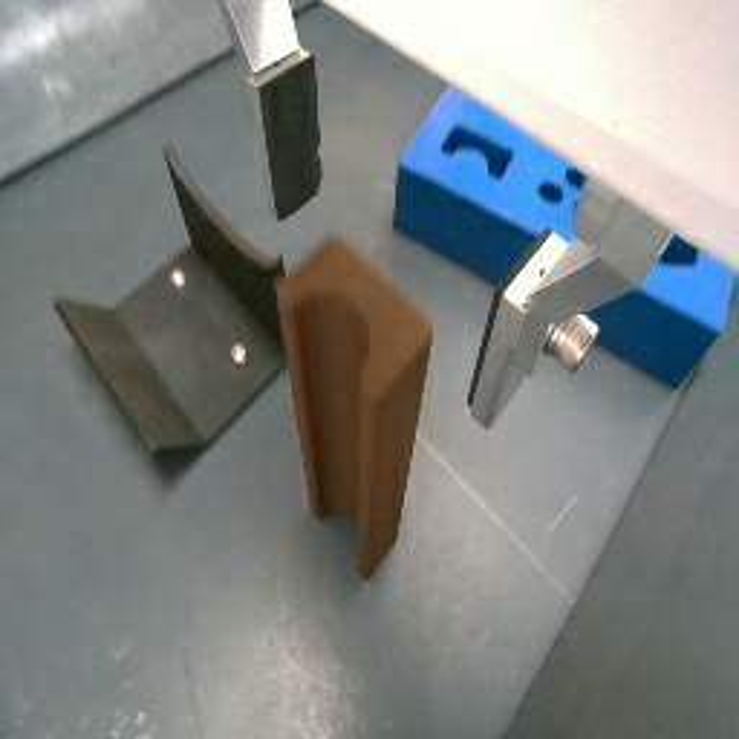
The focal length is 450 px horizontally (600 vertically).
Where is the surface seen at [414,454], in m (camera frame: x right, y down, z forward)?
(0.034, 0.041, 0.291)

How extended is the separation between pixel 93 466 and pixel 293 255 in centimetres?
18.2

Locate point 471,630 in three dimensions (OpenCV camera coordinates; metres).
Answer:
(0.061, 0.108, 0.246)

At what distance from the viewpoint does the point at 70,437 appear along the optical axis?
0.965ft

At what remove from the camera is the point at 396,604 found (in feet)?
0.825

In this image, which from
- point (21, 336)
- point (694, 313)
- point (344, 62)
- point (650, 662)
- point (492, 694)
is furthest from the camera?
point (344, 62)

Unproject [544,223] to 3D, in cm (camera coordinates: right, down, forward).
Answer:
(12.7, -7.6, 31.0)

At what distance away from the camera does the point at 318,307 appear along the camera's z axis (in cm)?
15.4

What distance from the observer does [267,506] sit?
0.275m

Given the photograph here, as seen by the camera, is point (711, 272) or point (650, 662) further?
point (711, 272)

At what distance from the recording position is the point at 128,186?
400mm

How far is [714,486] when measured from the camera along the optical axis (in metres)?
0.244

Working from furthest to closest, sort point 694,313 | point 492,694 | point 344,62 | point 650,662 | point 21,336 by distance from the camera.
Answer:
1. point 344,62
2. point 21,336
3. point 694,313
4. point 492,694
5. point 650,662

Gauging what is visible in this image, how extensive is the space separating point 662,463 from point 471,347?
5.10 inches

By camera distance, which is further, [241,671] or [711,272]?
[711,272]

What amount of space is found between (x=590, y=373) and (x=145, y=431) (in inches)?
11.53

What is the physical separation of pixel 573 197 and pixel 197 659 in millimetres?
328

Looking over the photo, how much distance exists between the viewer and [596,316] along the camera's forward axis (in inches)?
12.43

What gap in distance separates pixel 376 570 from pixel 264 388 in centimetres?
11.9

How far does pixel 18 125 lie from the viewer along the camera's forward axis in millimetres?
397

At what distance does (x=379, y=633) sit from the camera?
0.804 feet

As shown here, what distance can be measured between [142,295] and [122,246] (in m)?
0.057
